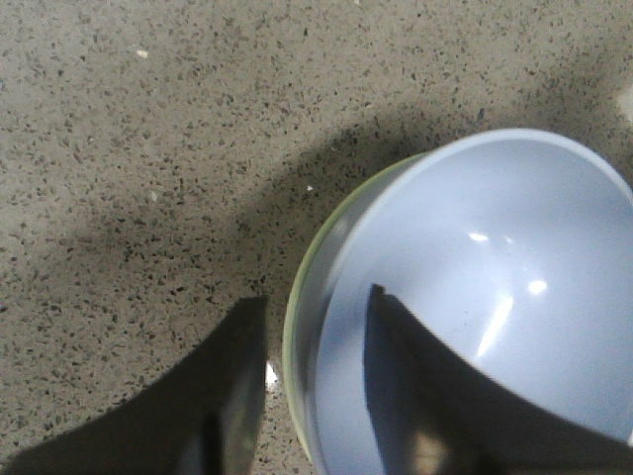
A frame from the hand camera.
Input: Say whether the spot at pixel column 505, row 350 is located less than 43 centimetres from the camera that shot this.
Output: Yes
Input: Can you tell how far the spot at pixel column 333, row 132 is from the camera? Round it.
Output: About 21 centimetres
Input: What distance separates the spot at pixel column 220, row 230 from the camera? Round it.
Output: About 20 centimetres
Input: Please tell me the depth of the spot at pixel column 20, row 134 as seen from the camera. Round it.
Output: About 19 centimetres
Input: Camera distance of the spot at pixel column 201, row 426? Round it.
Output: About 7 centimetres
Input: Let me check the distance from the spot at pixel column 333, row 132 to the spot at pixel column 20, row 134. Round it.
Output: About 12 centimetres
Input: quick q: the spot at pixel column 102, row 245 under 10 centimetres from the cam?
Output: No
